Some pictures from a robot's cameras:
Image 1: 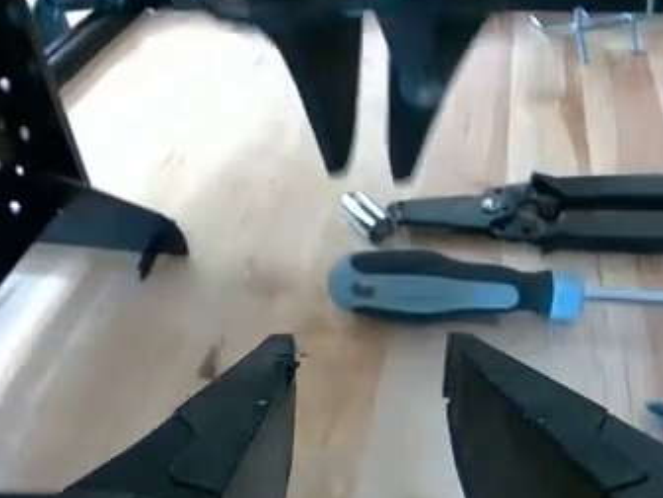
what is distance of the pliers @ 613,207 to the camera approx. 12.1 in
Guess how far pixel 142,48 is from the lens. approx. 20.0 in
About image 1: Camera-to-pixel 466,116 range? approx. 15.4 in
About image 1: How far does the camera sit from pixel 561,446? approx. 2.7 in
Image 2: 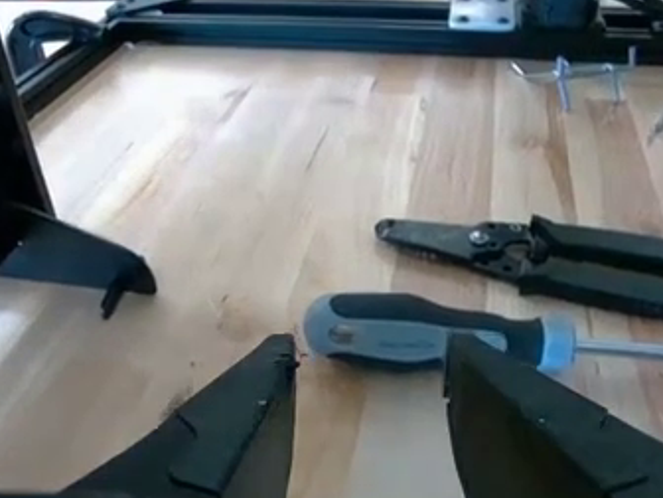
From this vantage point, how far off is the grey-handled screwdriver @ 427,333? approx. 9.4 in
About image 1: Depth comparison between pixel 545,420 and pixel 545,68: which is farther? pixel 545,68
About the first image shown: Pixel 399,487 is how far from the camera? approx. 8.6 in
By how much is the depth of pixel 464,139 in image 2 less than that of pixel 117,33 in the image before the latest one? 5.0 in
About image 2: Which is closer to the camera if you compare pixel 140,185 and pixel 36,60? pixel 140,185
